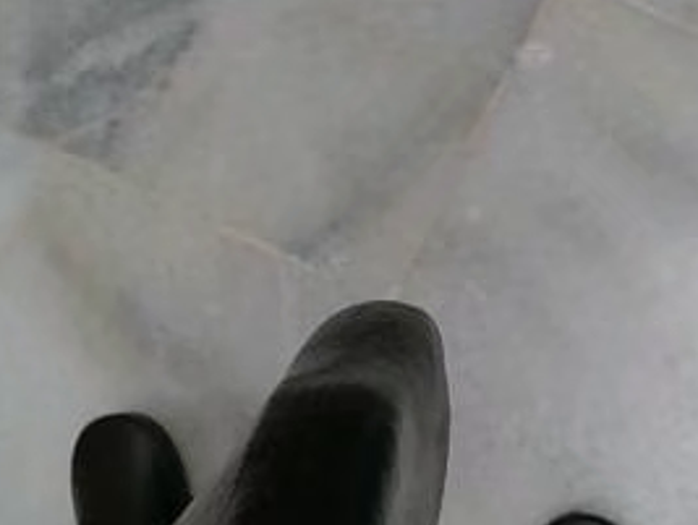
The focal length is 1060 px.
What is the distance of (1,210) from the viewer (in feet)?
2.470

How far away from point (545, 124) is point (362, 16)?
144 millimetres

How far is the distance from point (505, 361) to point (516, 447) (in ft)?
0.178

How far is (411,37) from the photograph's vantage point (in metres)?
0.709

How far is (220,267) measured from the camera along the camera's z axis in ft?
2.322

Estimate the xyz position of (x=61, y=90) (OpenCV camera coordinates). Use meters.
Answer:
(-0.194, -0.116, 0.761)

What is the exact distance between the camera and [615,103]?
2.193 ft

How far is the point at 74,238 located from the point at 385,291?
0.216 metres

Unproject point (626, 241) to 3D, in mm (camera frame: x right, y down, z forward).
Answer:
(173, -14, 649)

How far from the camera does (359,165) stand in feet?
2.295

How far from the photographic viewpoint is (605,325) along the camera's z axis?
0.641 metres

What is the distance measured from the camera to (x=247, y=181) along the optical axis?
0.716m

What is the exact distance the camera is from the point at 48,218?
744 mm

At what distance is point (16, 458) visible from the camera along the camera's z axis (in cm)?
71.5

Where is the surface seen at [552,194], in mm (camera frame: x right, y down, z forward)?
(129, -44, 665)

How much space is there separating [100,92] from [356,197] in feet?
0.641

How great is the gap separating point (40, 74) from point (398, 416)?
739mm

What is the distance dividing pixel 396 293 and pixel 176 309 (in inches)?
5.75
